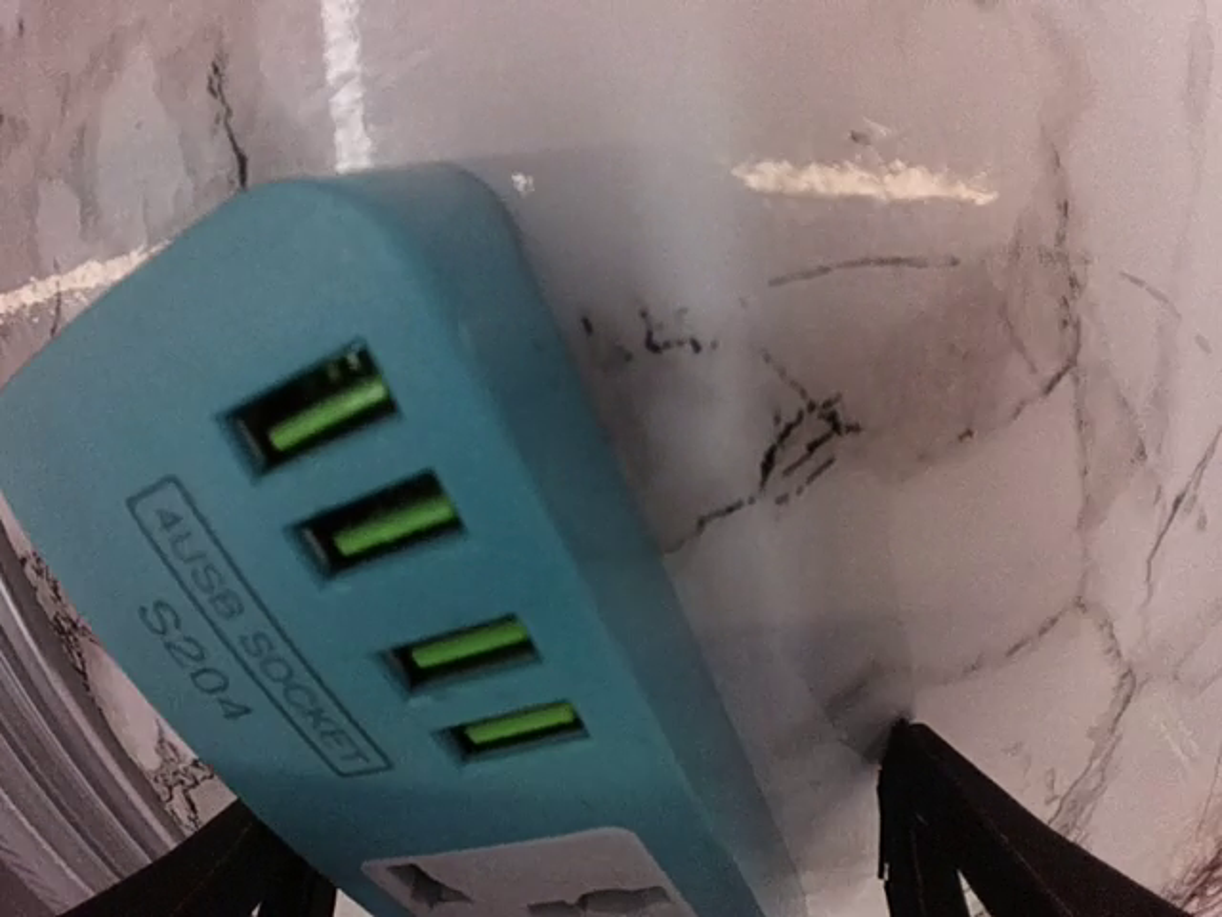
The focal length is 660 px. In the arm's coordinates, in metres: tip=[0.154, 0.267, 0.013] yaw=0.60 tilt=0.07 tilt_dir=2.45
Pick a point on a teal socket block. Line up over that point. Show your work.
Teal socket block: pixel (308, 467)
Going straight down, the gripper lands at: (603, 772)
Gap right in the picture ~ -0.020 m
Gap up in the picture ~ 0.067 m
Picture right, in the arm's axes = (cos(yaw), sin(yaw)) = (cos(0.60), sin(0.60)) = (0.825, 0.565)
Picture up, in the arm's axes = (-sin(yaw), cos(yaw)) = (-0.565, 0.825)
Move = gap right * picture right + gap up * picture up = -0.020 * (0.825, 0.565) + 0.067 * (-0.565, 0.825) = (-0.054, 0.044) m
New position = tip + move = (0.154, 0.267) + (-0.054, 0.044) = (0.100, 0.311) m
Length of the move = sqrt((-0.054)**2 + 0.044**2) = 0.070 m
Lined up already (within 0.02 m)? 0.070 >= 0.02, so no
